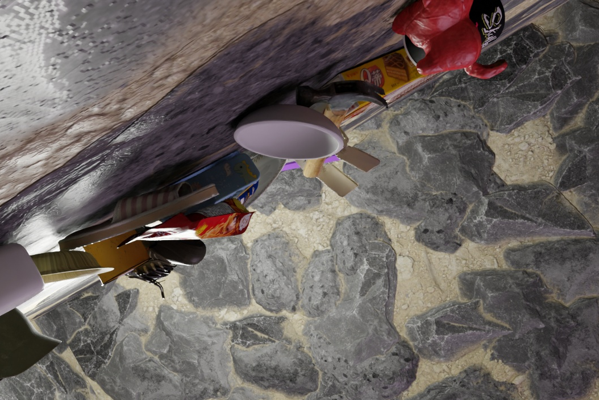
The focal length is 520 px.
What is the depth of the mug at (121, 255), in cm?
95.1
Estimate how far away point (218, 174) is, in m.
0.920
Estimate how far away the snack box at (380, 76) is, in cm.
90.1
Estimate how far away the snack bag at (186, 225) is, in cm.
82.4
